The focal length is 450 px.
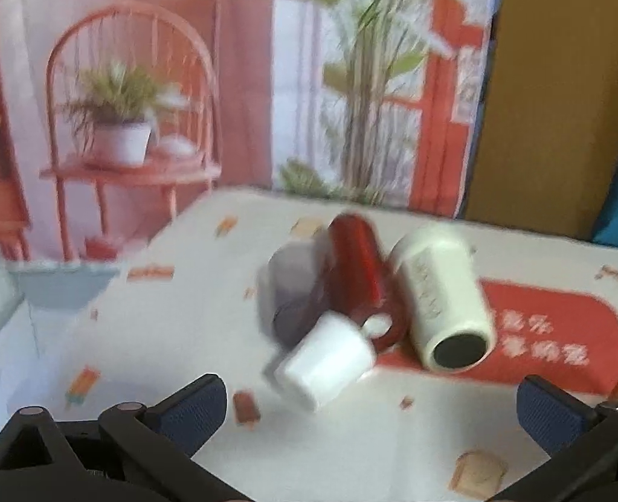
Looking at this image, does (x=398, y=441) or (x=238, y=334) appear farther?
(x=238, y=334)

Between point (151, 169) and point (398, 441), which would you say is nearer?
point (398, 441)

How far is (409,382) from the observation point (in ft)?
1.294

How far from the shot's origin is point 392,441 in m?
0.341

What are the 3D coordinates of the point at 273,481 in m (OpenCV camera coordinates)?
(-0.031, 0.173, 0.312)

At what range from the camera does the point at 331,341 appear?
0.365m

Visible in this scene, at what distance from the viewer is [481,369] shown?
0.406 meters

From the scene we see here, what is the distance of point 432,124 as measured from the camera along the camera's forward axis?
2.659ft

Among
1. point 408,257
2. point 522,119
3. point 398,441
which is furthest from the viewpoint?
point 522,119

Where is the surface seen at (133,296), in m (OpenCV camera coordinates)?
(-0.206, 0.050, 0.498)

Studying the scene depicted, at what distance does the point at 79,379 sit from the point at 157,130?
612 millimetres

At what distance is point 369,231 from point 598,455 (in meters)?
0.467

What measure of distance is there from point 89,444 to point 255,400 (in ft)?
1.004

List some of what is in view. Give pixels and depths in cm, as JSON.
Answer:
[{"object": "red cup", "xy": [356, 264], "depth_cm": 46.8}, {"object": "grey translucent cup", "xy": [289, 295], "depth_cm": 41.9}, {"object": "small white cup", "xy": [324, 363], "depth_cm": 35.5}, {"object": "large white cup", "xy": [441, 301], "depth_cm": 38.9}]

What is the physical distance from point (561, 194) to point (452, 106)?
0.261 metres

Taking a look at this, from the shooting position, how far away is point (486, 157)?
79.9 centimetres

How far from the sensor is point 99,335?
1.442ft

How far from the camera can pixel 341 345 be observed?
363mm
